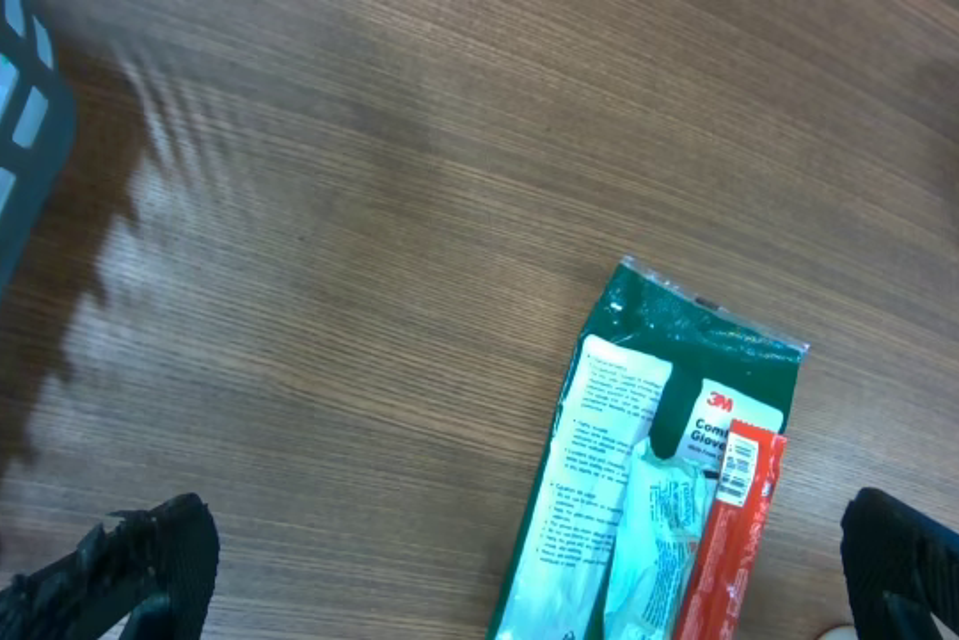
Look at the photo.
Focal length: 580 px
Q: Is the hand placed to the left of the package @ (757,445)?
A: yes
Q: Say left or right: where is the green packet relative to the gripper in the picture?
A: right
